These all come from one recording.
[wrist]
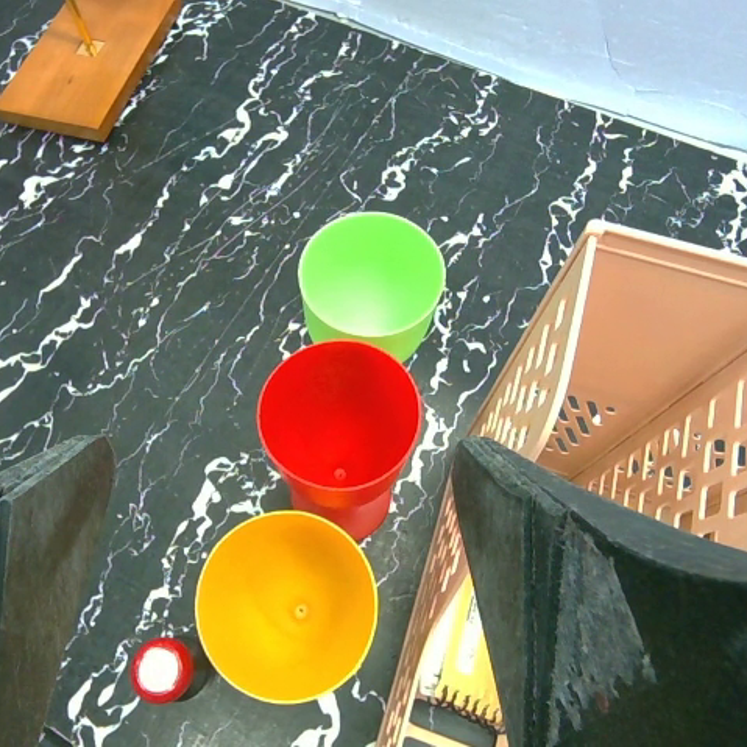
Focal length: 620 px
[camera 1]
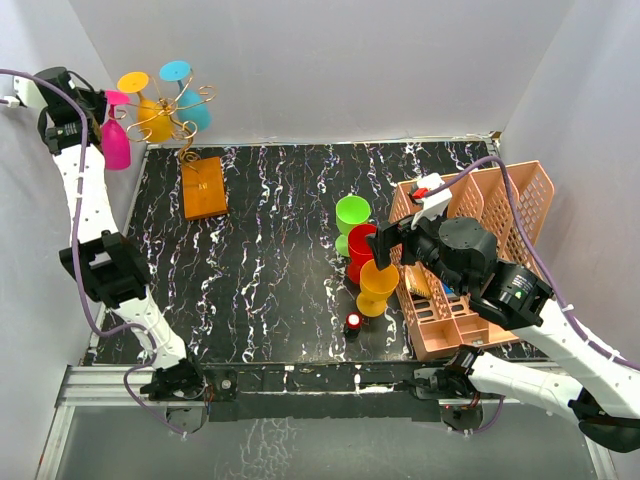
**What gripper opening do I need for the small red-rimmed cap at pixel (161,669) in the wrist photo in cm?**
3.5 cm

